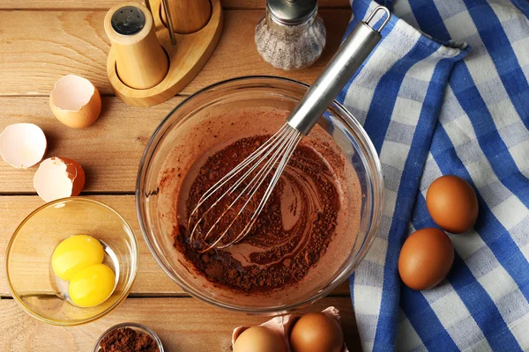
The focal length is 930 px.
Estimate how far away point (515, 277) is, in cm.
77.7
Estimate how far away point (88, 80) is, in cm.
83.3
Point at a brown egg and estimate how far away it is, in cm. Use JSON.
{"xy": [425, 258], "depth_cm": 75.1}
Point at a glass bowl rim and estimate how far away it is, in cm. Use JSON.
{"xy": [340, 275], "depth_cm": 75.2}
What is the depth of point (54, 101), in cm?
82.1
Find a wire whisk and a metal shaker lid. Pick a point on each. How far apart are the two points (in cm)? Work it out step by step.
Wire whisk: at (275, 152), depth ≈ 78.5 cm
Metal shaker lid: at (128, 20), depth ≈ 77.5 cm
Offset across the image ≈ 16.5 cm
Depth offset = 78.5 - 77.5 = 1.0 cm
Distance = √(offset across the image² + depth offset²) = √(16.5² + 1.0²) = 16.5 cm
